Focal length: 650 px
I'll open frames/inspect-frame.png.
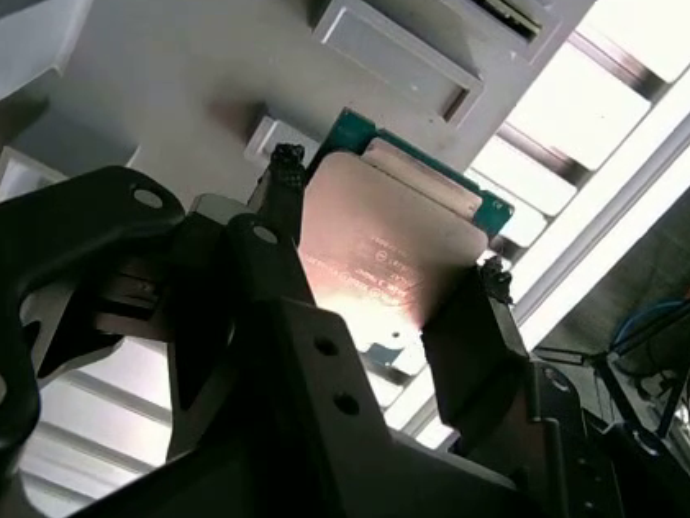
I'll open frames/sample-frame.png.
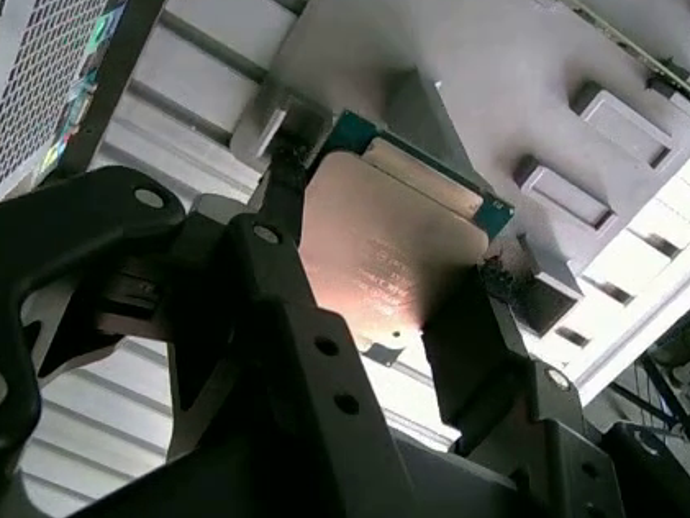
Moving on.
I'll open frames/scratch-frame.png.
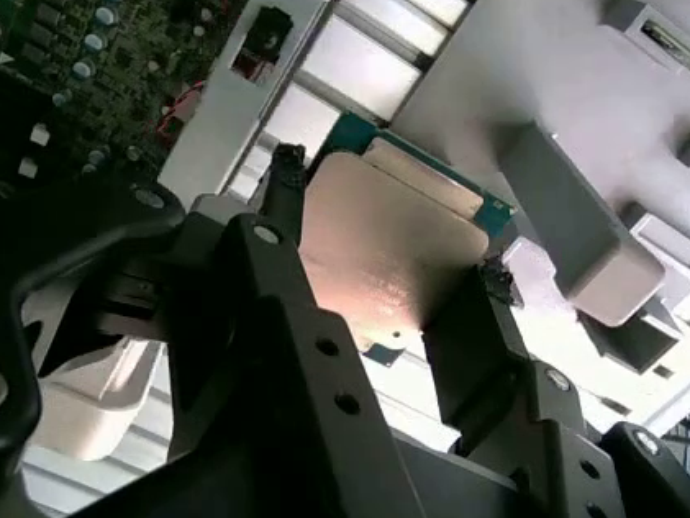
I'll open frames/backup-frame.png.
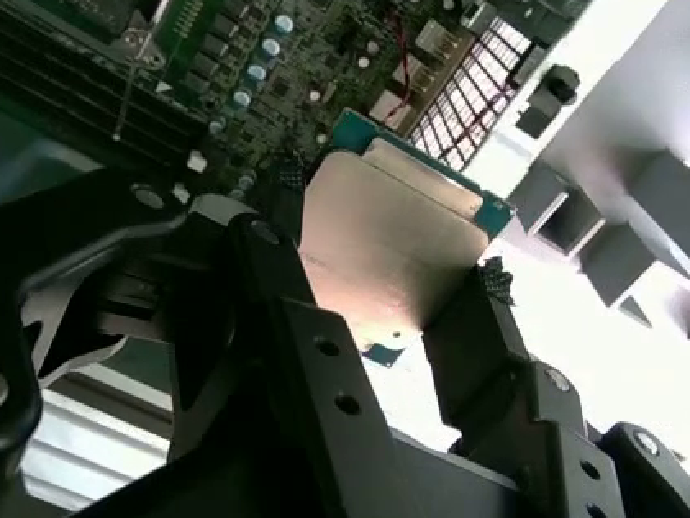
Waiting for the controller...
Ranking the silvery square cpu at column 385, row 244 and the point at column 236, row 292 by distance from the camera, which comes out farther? silvery square cpu at column 385, row 244
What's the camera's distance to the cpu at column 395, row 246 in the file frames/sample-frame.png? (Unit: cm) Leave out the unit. 14.5
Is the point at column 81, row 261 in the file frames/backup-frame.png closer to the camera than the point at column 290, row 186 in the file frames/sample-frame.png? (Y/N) Y.
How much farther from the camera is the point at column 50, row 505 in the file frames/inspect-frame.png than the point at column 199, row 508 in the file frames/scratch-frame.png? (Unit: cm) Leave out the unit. 28.1
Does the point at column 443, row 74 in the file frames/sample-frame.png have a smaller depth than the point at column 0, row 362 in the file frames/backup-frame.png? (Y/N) N.
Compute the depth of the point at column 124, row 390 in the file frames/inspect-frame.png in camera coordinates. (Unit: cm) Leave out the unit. 30.7
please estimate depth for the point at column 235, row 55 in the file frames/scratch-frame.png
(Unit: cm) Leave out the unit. 17.0
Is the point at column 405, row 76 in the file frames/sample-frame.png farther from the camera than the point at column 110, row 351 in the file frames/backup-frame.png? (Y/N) Y.
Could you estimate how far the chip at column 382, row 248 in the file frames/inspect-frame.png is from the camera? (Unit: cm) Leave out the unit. 14.5
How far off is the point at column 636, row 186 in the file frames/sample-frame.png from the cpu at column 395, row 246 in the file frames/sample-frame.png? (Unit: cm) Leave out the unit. 27.2
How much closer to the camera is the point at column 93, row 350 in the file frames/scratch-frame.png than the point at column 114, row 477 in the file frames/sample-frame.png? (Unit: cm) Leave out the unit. 38.8
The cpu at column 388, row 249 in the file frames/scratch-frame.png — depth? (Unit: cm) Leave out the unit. 14.6
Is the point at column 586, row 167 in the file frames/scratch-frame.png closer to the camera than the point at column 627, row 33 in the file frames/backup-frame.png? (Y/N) N.
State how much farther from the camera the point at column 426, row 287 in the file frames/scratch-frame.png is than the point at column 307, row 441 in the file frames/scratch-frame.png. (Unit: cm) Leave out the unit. 8.1
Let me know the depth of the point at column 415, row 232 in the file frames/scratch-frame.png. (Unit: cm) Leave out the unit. 14.3
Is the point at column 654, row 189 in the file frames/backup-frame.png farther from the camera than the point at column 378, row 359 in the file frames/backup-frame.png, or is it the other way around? point at column 654, row 189 in the file frames/backup-frame.png
